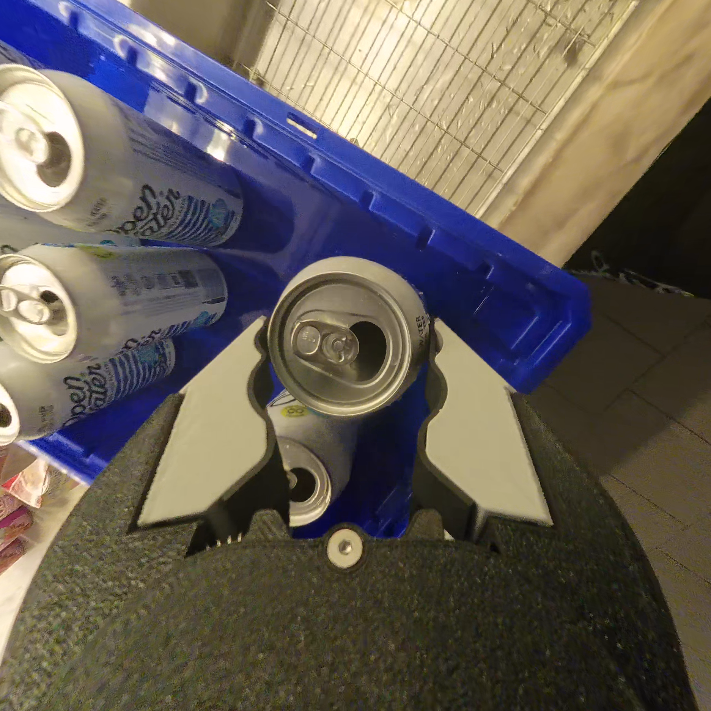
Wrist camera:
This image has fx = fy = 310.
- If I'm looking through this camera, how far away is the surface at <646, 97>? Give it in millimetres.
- 249 millimetres
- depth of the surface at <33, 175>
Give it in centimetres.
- 13 centimetres
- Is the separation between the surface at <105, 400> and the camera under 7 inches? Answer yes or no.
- no
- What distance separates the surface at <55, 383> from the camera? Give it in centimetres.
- 19 centimetres
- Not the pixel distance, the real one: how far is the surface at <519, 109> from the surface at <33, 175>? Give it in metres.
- 0.51 metres
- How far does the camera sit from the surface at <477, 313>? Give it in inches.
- 9 inches
